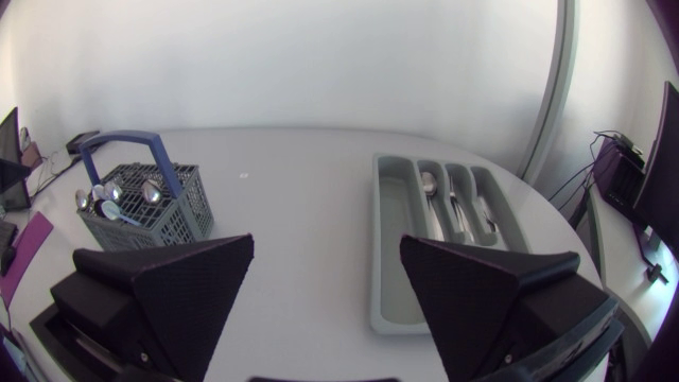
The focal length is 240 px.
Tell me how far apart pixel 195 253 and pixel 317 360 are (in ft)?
0.827

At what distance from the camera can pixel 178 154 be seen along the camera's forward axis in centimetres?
61.1

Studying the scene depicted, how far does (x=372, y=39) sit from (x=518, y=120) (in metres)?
0.613

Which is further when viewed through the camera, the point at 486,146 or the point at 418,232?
the point at 486,146

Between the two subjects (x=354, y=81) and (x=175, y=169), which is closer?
(x=175, y=169)

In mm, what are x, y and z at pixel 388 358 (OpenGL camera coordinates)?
(70, -214, -223)

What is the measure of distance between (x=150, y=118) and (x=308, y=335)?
95.1 cm

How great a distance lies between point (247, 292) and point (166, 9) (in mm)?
867

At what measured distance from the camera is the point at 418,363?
0.698 ft

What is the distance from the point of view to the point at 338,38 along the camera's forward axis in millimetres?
598

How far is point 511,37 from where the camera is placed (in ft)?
1.682

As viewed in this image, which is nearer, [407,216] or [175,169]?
[175,169]

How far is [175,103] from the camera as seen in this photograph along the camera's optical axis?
0.715 m

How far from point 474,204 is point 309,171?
367 mm

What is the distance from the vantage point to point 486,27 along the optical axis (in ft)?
1.689

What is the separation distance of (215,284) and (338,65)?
0.684 metres

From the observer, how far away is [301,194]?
478 mm

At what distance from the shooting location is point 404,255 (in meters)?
0.094

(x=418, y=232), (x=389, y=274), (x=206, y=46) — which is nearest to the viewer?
(x=389, y=274)

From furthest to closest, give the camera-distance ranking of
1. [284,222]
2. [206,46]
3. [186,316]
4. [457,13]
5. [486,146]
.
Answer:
1. [486,146]
2. [206,46]
3. [457,13]
4. [284,222]
5. [186,316]

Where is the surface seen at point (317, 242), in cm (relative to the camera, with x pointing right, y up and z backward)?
(-1.9, -10.2, -37.9)

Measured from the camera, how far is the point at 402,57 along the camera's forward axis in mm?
617

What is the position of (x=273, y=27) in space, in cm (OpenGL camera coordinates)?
(-16.2, 43.5, -58.0)
